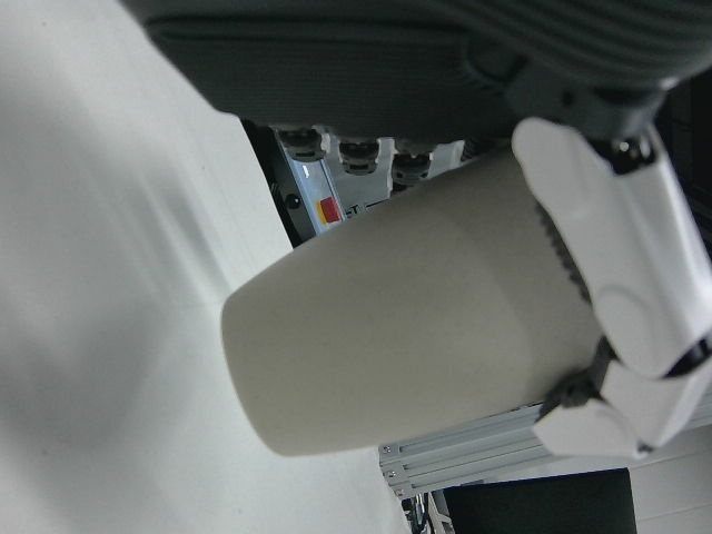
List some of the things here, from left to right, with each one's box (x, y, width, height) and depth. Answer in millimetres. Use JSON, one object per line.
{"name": "aluminum profile frame", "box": [379, 388, 333, 110], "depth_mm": 561}
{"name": "black monitor", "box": [444, 469, 192, 65], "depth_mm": 898}

